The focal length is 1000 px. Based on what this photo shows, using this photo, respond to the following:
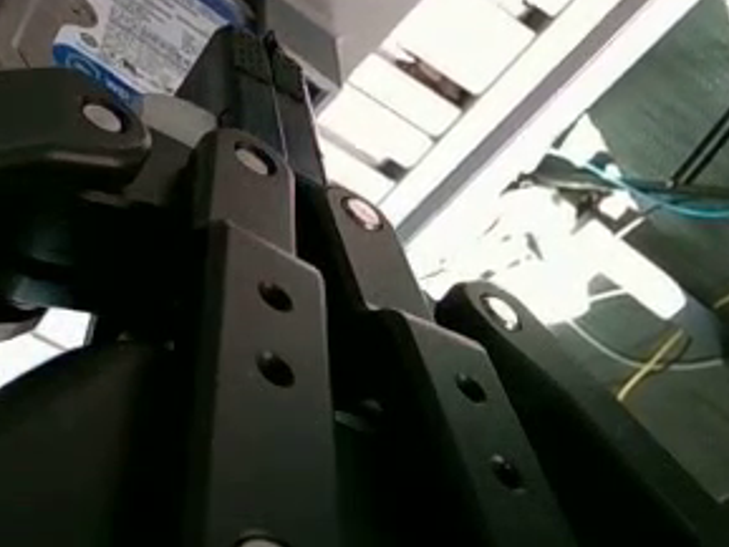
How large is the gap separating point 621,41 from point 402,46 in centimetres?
7.8

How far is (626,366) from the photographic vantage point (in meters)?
1.644

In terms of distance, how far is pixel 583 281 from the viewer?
4.962 ft

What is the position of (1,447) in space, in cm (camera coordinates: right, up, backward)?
(-2.7, -1.3, -7.2)

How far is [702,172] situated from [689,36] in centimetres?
20.3

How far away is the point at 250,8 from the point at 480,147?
112 millimetres

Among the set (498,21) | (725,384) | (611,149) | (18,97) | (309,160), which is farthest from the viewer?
(725,384)

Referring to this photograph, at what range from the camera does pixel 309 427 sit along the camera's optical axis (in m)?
0.082

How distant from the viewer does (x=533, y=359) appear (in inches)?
4.58

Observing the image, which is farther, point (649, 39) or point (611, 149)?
point (611, 149)

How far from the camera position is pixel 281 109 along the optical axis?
0.146 metres

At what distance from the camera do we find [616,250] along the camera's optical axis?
1.435m

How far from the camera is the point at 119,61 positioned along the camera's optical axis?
24.8 cm

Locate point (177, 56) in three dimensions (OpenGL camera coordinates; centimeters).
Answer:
(-5.2, 6.1, -27.4)

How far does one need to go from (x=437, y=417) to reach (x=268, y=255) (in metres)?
0.023

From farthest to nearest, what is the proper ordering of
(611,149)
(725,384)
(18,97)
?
(725,384)
(611,149)
(18,97)

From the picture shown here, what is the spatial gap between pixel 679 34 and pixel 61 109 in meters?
1.306

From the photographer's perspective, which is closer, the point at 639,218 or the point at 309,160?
the point at 309,160

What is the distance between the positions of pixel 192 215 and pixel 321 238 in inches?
0.73

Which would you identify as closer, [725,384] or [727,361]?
[727,361]

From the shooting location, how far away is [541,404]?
0.372 ft

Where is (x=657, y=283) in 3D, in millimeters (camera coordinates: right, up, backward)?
(396, -10, -1469)

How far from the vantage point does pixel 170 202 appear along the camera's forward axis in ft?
0.366
